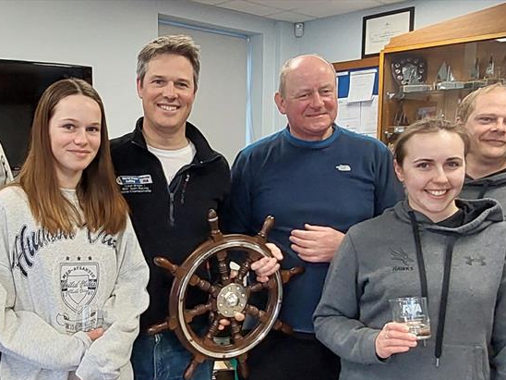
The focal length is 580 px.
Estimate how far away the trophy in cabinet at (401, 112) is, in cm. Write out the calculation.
Edges: (402, 101), (400, 126)
Real size ≈ 17.6 cm
Size in pixels = √((402 - 400)² + (126 - 101)²) = 25 px
Distance from the camera = focal length · real size / size in pixels = 580 · 17.6 / 25 = 408.3 cm
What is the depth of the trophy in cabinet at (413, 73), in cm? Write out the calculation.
Edges: (391, 73), (427, 73)
Real size ≈ 24.4 cm
Size in pixels = 427 - 391 = 36 px
Distance from the camera = focal length · real size / size in pixels = 580 · 24.4 / 36 = 393.1 cm
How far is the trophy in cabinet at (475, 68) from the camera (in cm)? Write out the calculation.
Edges: (475, 58), (475, 80)
Real size ≈ 14.0 cm
Size in pixels = 80 - 58 = 22 px
Distance from the camera = focal length · real size / size in pixels = 580 · 14.0 / 22 = 369.1 cm
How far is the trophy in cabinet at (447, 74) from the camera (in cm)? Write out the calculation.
Edges: (434, 83), (464, 83)
Real size ≈ 19.1 cm
Size in pixels = 464 - 434 = 30 px
Distance from the camera = focal length · real size / size in pixels = 580 · 19.1 / 30 = 369.3 cm
